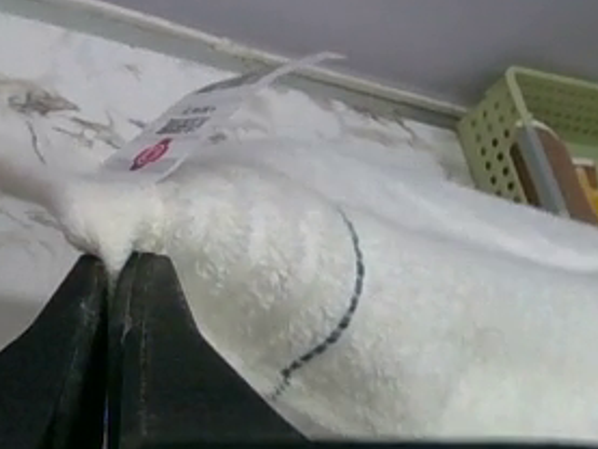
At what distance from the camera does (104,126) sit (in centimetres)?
66.4

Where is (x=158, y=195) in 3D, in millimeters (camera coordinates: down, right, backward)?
(-5, -24, -157)

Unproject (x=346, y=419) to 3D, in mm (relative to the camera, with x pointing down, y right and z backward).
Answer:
(36, 8, -178)

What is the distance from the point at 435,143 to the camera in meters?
0.87

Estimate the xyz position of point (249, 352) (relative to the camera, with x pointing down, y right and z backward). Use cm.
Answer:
(2.2, -0.9, -16.8)

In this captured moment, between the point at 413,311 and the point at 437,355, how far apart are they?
11mm

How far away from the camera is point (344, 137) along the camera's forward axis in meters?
0.81

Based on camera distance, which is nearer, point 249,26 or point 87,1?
point 87,1

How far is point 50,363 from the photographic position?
0.10m

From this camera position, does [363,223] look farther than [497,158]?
No

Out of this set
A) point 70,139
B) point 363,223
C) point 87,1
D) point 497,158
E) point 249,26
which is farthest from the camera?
point 497,158

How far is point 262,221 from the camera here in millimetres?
164

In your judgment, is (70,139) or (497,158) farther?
(497,158)

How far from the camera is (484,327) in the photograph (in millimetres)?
187

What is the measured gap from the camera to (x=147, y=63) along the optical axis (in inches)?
28.24

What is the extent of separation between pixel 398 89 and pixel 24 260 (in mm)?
422

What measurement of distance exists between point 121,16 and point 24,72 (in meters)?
0.11

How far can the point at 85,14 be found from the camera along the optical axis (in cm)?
70.3

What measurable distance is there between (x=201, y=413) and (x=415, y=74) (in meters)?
0.81

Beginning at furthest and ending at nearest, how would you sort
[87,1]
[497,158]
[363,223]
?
[497,158], [87,1], [363,223]

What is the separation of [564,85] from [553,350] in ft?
2.43

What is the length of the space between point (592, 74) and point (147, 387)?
0.90 m

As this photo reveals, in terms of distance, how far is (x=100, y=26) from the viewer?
0.71m
